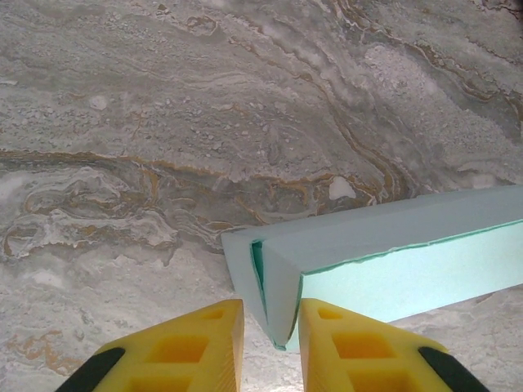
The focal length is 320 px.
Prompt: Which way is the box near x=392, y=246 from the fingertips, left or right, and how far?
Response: Right: 4 cm

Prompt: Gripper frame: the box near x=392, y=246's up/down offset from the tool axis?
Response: Up: 1 cm

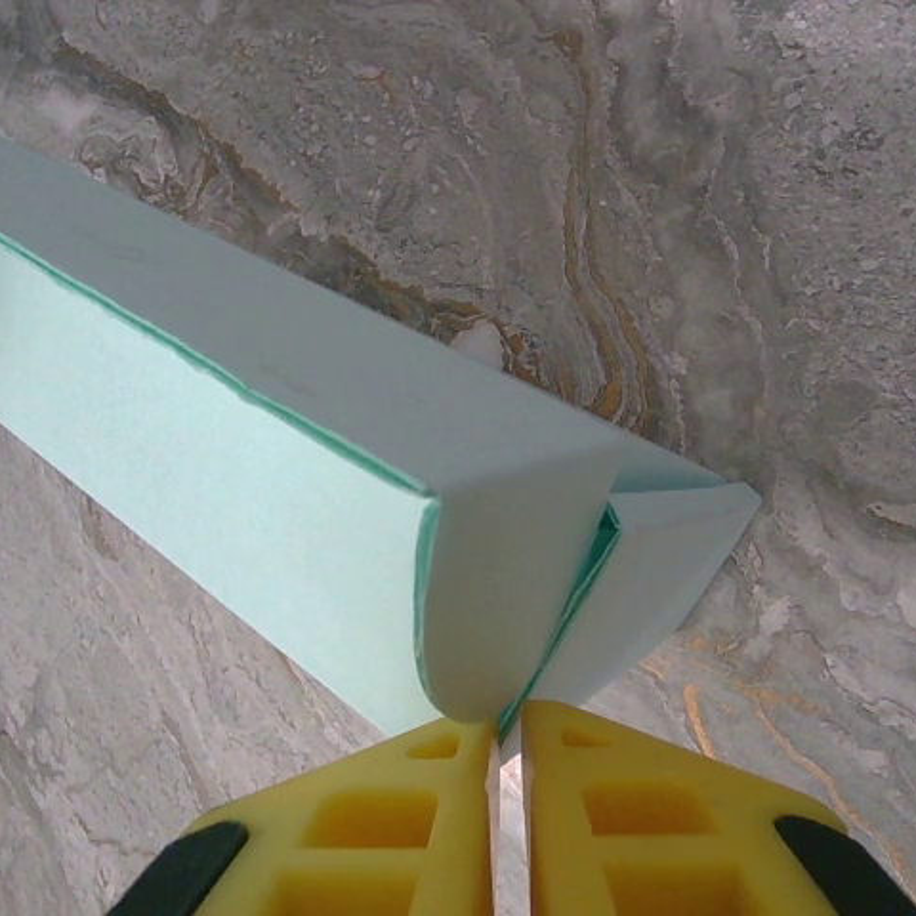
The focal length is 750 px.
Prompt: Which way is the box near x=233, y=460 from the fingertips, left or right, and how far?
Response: Left: 4 cm

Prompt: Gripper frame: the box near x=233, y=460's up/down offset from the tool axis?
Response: Up: 3 cm

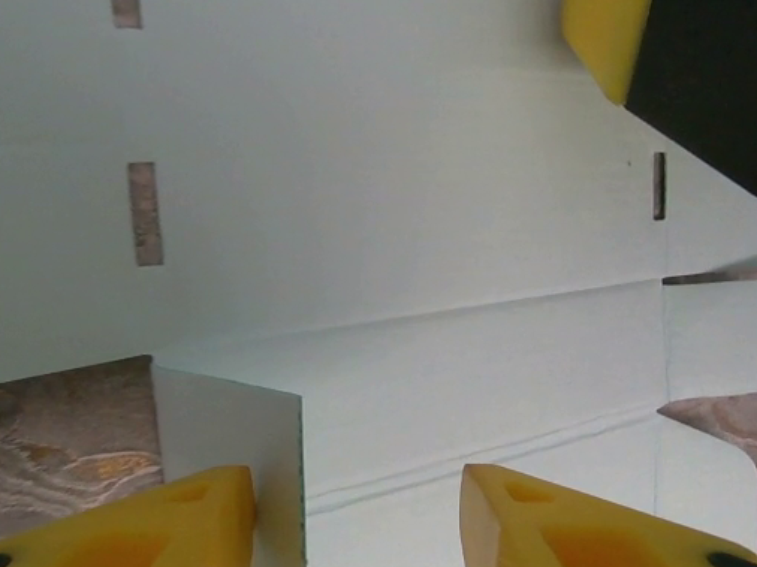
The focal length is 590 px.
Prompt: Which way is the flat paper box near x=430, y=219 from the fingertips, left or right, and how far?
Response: Right: 2 cm

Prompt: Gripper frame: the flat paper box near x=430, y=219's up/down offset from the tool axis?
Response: Up: 2 cm

